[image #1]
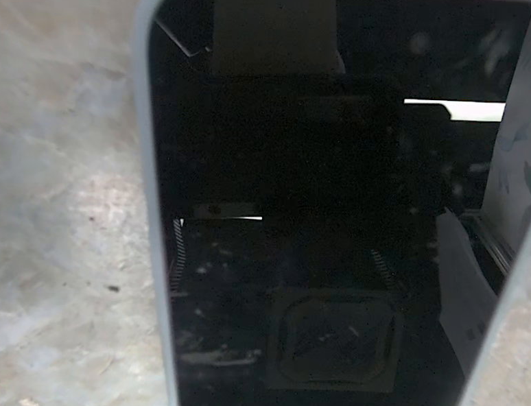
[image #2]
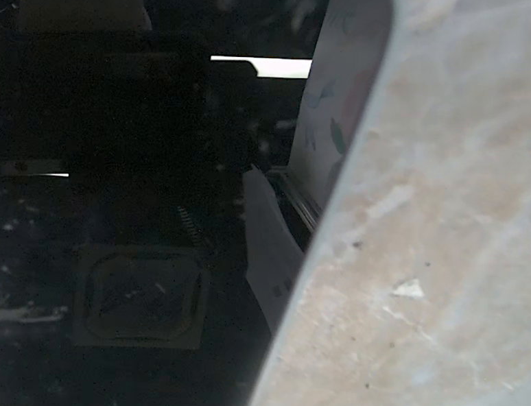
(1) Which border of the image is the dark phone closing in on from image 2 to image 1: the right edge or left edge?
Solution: right edge
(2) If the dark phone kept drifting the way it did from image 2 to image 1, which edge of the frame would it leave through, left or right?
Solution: right
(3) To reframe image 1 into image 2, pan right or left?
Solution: right
